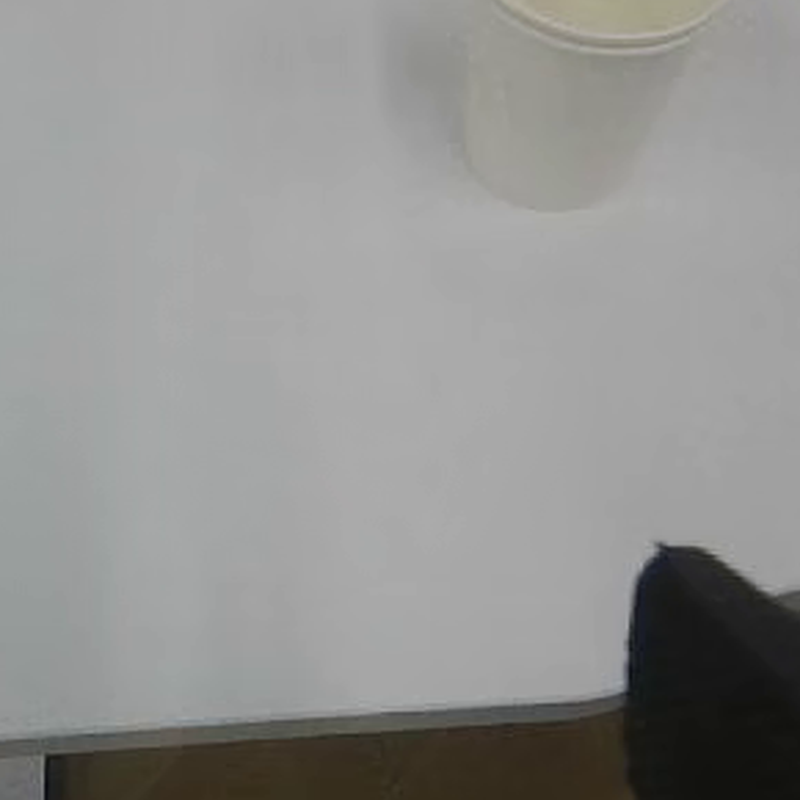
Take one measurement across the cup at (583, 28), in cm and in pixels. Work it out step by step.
Real span ≈ 6.1 cm
Edges: (470, 28), (699, 28)
Apparent span = 699 − 470 = 229 px
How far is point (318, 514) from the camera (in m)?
0.379
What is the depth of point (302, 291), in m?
0.418
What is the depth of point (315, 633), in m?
0.361
